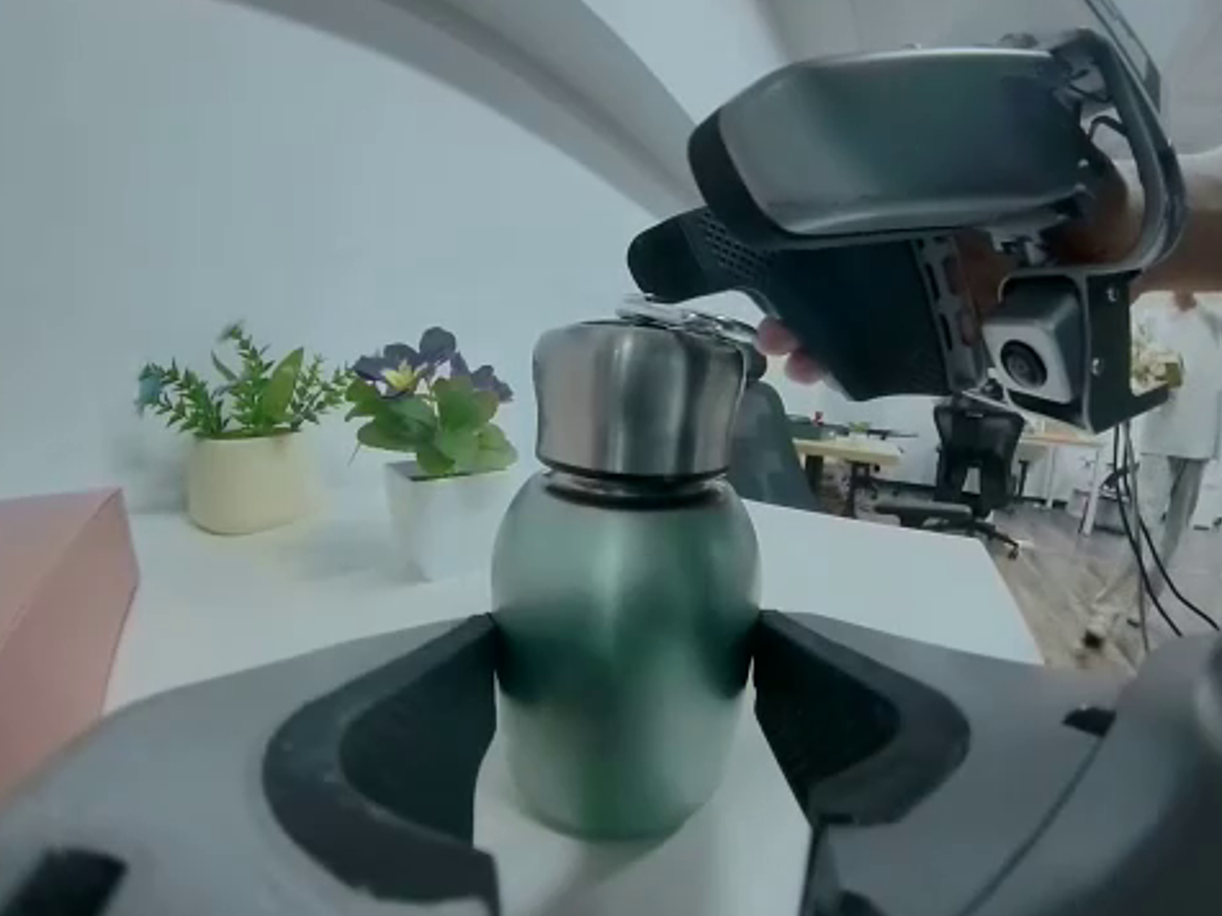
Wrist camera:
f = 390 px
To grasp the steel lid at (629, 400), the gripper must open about 29 millimeters.
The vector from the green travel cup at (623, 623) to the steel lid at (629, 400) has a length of 41 millimeters.
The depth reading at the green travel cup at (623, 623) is 67 millimeters.
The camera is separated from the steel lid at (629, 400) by 70 millimeters.
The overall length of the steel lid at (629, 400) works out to 42 millimeters.
